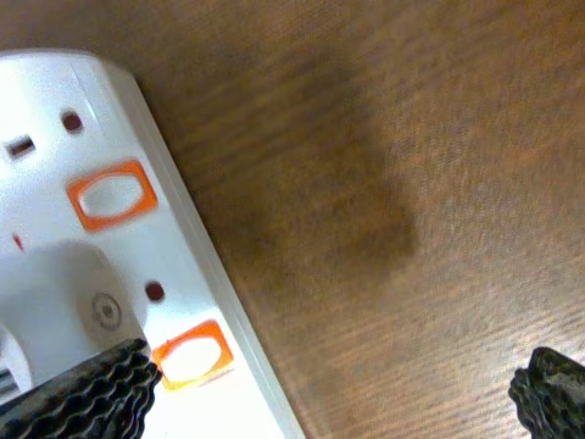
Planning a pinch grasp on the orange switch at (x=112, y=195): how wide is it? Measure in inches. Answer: Maybe 0.9 inches.
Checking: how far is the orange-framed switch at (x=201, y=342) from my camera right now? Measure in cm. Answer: The camera is 12.1 centimetres from the orange-framed switch at (x=201, y=342).
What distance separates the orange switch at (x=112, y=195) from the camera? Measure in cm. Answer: Depth: 11.7 centimetres.
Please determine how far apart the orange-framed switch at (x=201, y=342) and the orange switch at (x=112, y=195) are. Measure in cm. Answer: They're about 5.1 centimetres apart.
